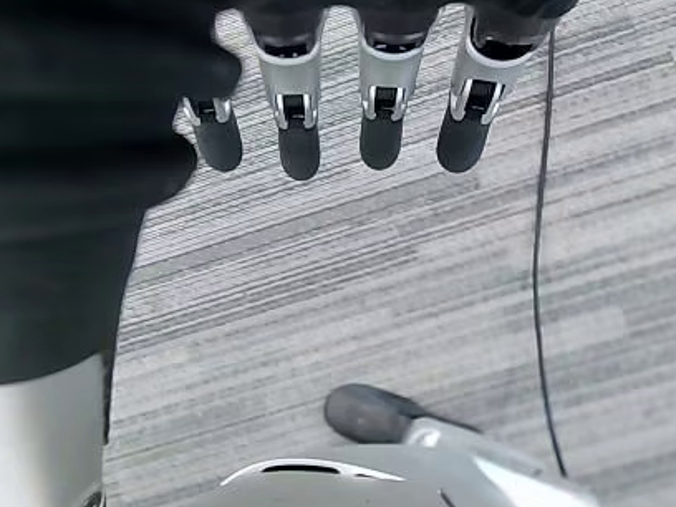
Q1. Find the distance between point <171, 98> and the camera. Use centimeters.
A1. Roughly 6.2 cm.

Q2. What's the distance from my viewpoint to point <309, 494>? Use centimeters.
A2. About 13.9 cm from the camera.

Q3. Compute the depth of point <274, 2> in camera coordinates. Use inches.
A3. 3.2 in.

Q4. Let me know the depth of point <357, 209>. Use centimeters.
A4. Looks like 55.8 cm.

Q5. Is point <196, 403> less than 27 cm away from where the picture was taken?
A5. No.

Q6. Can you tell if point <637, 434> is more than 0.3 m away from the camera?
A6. Yes.

